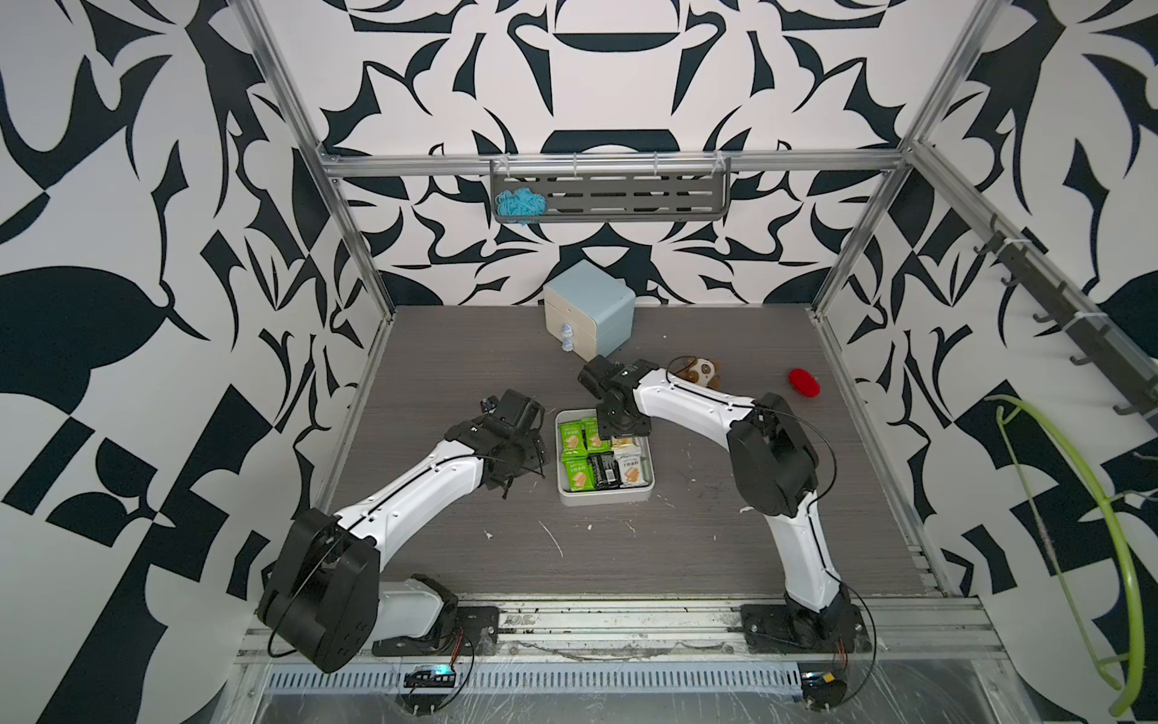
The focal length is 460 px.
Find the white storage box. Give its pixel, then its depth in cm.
(567, 496), 85.7 cm
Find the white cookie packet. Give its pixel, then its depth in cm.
(628, 460), 91.5 cm
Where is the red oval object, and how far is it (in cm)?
(806, 383), 107.2 cm
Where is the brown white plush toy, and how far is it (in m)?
(703, 371), 1.050 m
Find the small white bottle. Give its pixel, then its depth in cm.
(568, 330), 106.2 cm
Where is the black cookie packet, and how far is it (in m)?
(604, 467), 0.904 m
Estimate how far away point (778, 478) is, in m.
0.550
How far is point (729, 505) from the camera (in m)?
0.891
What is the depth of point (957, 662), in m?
0.730
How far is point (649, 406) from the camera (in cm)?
68.3
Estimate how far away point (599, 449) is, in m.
0.935
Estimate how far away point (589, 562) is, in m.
0.822
